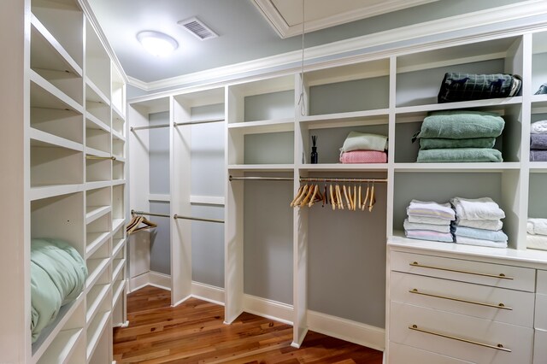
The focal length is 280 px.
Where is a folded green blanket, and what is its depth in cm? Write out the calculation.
Location: (53, 280)
Edge pixels: (34, 341), (62, 241)
Span in the image = √((62 − 34)² + (341 − 241)²) = 104 px
True span ≈ 39.5 cm
Depth = focal length × true span ÷ span in the image = 280 × 39.5 ÷ 104 = 106.3 cm
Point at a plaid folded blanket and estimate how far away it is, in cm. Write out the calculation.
Location: (478, 86)
Edge pixels: (439, 90), (521, 84)
Span in the image = √((521 − 439)² + (90 − 84)²) = 82 px
True span ≈ 43.8 cm
Depth = focal length × true span ÷ span in the image = 280 × 43.8 ÷ 82 = 149.6 cm
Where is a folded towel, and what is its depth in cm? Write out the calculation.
Location: (461, 125)
Edge pixels: (421, 126), (504, 124)
Span in the image = √((504 − 421)² + (126 − 124)²) = 83 px
True span ≈ 45.0 cm
Depth = focal length × true span ÷ span in the image = 280 × 45.0 ÷ 83 = 151.8 cm
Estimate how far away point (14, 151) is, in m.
0.904
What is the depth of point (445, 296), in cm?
150.3
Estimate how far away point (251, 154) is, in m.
2.428
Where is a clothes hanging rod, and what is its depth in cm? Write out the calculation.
Location: (341, 179)
Edge pixels: (300, 179), (386, 180)
Span in the image = √((386 − 300)² + (180 − 179)²) = 86 px
True span ≈ 58.7 cm
Depth = focal length × true span ÷ span in the image = 280 × 58.7 ÷ 86 = 191.1 cm
